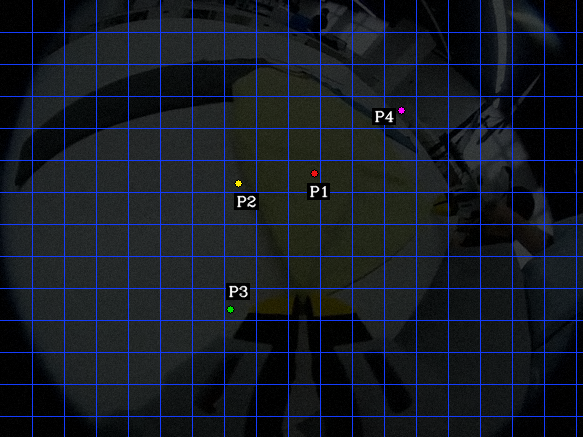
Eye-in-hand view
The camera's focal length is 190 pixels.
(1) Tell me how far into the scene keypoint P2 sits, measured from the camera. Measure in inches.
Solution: 5.8 inches
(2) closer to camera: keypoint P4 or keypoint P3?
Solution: Keypoint P3
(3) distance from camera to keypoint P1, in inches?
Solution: 7.7 inches
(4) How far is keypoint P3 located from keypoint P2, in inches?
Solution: 3.7 inches
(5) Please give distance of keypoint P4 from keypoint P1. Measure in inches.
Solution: 211.1 inches
